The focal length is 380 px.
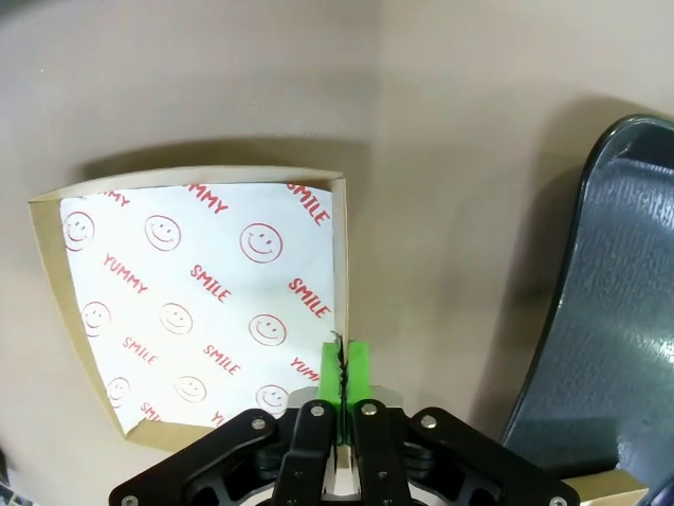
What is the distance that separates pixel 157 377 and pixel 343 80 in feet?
0.515

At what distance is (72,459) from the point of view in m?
0.250

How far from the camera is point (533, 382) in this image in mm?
171

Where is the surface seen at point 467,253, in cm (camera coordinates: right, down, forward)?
(5.2, 0.0, 14.7)

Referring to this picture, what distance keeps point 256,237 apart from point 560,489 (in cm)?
12.3

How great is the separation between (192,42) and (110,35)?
0.038 metres

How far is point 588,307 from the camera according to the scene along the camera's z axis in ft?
0.500

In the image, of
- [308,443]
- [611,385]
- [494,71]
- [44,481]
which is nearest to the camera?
[308,443]

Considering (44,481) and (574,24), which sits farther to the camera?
(44,481)

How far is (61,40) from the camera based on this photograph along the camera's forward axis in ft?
0.379

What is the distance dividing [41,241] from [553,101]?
0.216 m

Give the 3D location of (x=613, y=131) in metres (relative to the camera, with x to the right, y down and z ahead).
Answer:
(0.092, -0.041, 0.100)

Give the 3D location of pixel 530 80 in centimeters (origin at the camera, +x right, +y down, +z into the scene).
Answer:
(6.9, -6.2, 11.7)

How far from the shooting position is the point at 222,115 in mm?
129

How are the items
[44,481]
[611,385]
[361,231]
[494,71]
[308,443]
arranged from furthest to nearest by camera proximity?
1. [44,481]
2. [611,385]
3. [361,231]
4. [494,71]
5. [308,443]

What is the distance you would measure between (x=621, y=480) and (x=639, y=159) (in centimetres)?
23.2

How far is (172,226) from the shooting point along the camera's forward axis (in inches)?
5.40

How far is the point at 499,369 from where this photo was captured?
0.172 m

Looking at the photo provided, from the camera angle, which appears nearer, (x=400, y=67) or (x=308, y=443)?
(x=308, y=443)

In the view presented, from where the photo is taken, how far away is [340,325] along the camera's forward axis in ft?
0.467

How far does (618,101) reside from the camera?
115 mm

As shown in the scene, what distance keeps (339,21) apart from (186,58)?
0.056 m
